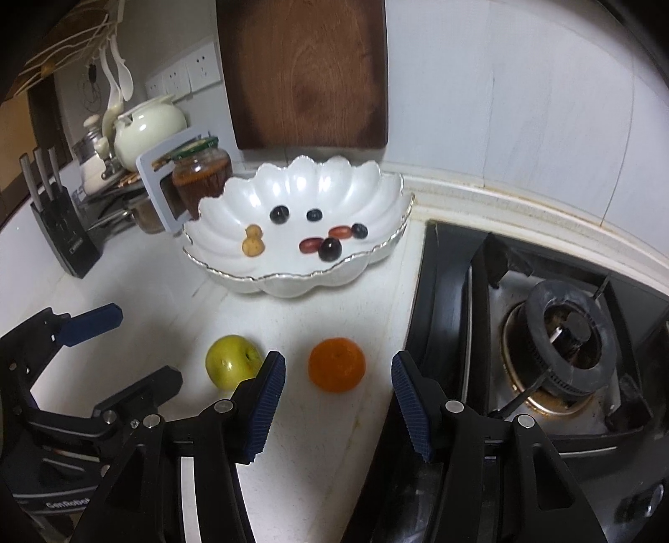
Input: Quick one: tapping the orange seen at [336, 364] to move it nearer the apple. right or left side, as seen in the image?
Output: right
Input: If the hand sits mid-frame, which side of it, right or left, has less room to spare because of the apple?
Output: left
